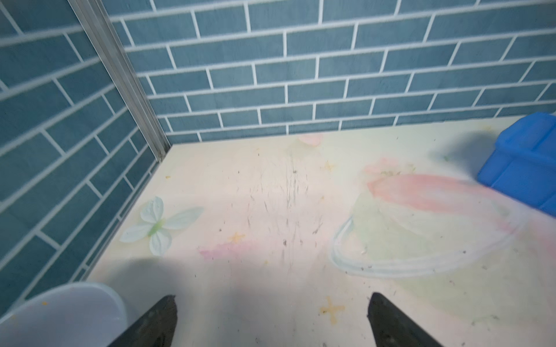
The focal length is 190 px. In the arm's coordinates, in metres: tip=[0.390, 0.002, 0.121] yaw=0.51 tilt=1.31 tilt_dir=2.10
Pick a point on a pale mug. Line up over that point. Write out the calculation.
Pale mug: at (59, 316)
Where the gripper would land: (283, 344)
Offset right in the image ≈ -0.182 m
Offset up in the image ≈ 0.012 m
Image right, in the arm's axes = (cos(yaw), sin(yaw)) = (cos(0.51), sin(0.51)) = (0.873, 0.488)
Image up, in the arm's axes = (-sin(yaw), cos(yaw)) = (-0.488, 0.873)
Move = offset right × image right + offset up × image up = -0.182 × (0.873, 0.488) + 0.012 × (-0.488, 0.873) = (-0.165, -0.078) m
Goal = tip + move = (0.390, 0.002) + (-0.165, -0.078) = (0.225, -0.076) m
Distance to move = √((-0.165)² + (-0.078)²) = 0.183 m
Lined up to begin with (within 0.02 m)? 0.183 ≥ 0.02, so no
